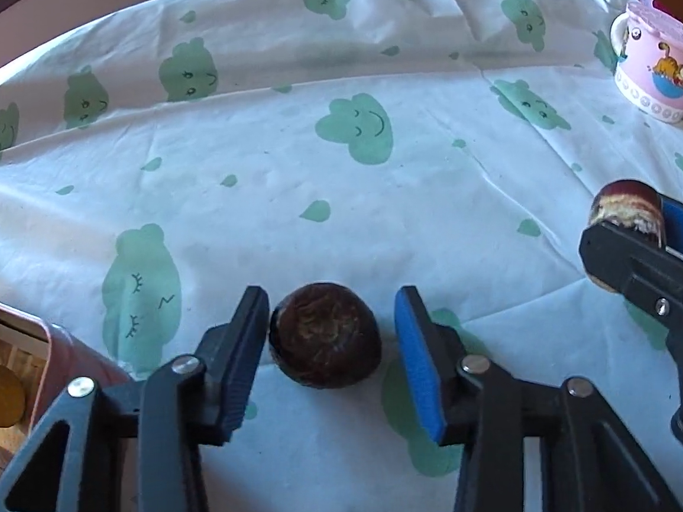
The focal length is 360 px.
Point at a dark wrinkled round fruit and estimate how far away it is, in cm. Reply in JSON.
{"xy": [323, 335], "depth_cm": 10.6}
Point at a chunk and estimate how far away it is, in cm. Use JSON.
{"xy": [627, 207], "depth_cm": 9.2}
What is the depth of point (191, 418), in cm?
6.2
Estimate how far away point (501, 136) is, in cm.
19.7
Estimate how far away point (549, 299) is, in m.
0.128
